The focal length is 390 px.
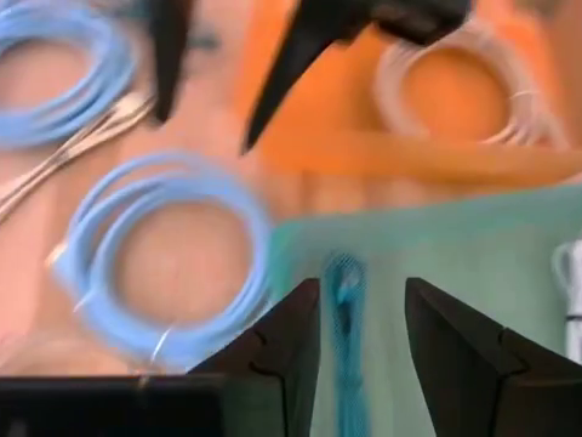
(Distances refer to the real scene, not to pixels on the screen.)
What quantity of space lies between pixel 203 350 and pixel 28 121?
0.760 feet

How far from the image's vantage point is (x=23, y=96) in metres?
0.352

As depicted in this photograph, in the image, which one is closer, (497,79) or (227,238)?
(227,238)

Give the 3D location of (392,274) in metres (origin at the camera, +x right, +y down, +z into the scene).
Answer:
(0.071, 0.040, 0.271)

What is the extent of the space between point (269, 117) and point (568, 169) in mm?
207

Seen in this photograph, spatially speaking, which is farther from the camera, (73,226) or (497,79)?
(497,79)

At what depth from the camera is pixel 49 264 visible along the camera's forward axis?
0.966 ft

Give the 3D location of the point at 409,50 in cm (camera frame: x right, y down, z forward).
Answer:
(10.2, -14.4, 33.0)

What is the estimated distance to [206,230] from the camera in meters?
0.296

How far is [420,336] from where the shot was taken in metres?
0.090

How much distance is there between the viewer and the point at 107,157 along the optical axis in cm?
32.5

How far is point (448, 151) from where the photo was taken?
248 millimetres

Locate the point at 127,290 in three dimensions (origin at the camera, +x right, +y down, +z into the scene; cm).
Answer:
(-11.3, 5.0, 28.3)

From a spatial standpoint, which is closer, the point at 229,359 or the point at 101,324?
the point at 229,359

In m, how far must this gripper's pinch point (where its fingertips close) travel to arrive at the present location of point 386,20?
0.132

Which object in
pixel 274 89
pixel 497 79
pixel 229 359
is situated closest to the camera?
pixel 229 359

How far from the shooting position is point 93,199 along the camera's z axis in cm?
28.8

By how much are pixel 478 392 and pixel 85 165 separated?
33.2cm

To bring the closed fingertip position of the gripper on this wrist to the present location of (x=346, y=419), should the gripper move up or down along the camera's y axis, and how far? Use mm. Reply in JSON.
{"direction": "down", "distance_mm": 101}

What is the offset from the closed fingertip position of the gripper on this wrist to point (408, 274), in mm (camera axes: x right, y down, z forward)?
(63, 20, 163)

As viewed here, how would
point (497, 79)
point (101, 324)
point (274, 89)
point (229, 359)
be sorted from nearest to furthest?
1. point (229, 359)
2. point (274, 89)
3. point (101, 324)
4. point (497, 79)

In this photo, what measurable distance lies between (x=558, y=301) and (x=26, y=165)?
41.2cm

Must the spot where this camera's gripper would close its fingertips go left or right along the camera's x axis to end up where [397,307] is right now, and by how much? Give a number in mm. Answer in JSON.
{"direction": "right", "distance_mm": 53}

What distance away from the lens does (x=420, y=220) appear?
10.42 inches

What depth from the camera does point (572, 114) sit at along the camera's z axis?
0.300 metres

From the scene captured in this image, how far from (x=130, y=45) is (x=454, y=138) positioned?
28.9cm

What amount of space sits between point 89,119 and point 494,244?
0.328 m
